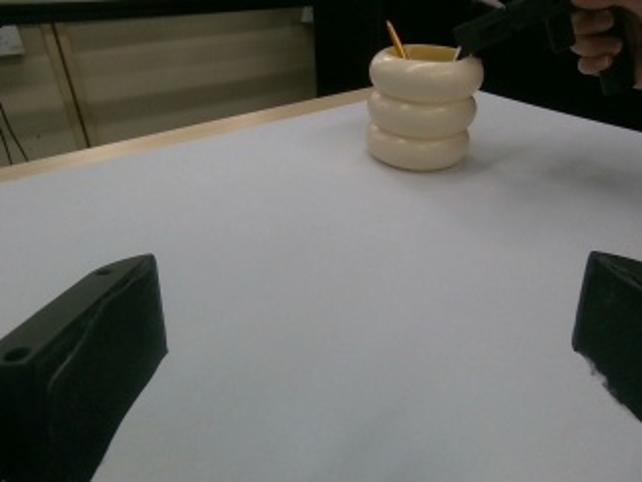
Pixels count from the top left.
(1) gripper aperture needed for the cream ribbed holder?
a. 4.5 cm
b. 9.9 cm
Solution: b
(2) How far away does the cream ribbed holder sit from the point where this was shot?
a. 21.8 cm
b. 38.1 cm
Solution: b
